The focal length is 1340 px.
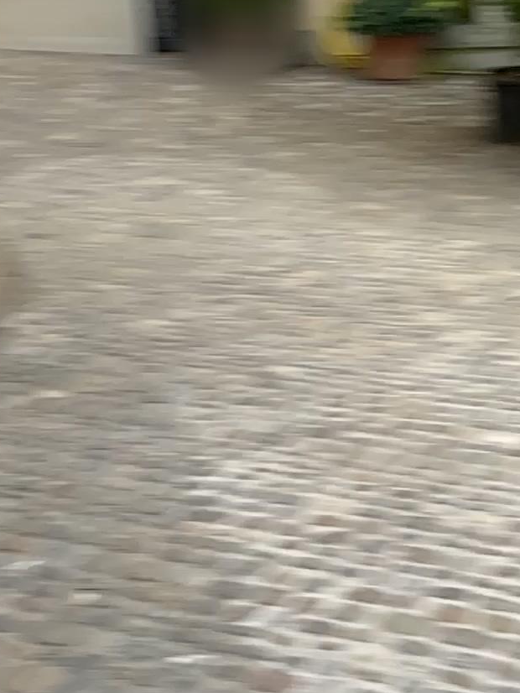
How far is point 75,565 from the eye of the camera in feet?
11.1

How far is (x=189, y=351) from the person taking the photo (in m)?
4.91

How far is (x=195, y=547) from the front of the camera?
3.43 meters

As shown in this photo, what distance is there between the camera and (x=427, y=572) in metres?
3.21

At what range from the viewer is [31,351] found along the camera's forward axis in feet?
16.4

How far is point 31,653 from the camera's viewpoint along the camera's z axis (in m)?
2.98

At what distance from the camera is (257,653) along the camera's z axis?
9.49 feet
